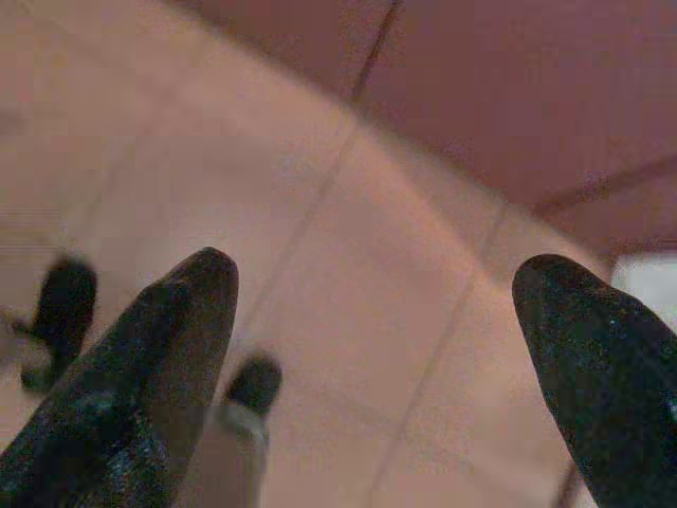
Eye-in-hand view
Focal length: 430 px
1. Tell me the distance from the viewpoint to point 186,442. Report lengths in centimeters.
7.3cm.
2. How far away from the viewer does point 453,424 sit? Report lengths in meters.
0.686m.
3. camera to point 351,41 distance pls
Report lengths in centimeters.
55.4cm.
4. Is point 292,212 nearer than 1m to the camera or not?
Yep.
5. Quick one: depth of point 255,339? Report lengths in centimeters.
64.9cm.
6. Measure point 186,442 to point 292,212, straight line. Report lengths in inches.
24.2in.
